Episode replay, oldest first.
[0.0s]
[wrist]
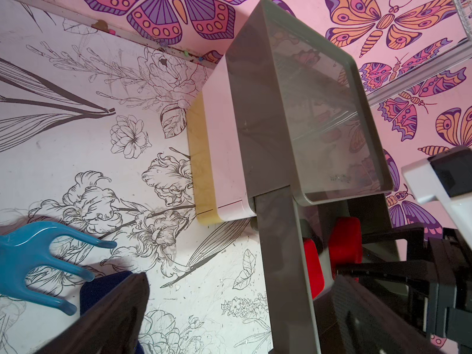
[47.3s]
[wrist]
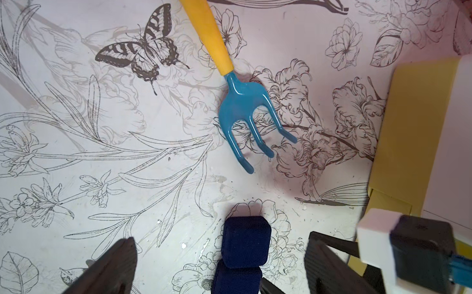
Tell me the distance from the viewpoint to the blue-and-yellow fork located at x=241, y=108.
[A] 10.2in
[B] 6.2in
[A]
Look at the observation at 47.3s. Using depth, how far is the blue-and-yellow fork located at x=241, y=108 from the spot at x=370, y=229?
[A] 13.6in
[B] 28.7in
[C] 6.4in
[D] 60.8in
[C]
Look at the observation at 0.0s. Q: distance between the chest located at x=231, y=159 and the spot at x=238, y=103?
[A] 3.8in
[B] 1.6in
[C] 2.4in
[C]
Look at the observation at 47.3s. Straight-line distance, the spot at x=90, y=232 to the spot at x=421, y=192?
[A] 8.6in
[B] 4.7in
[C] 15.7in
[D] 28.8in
[C]
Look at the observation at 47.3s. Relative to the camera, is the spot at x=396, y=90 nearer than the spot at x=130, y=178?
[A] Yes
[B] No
[B]
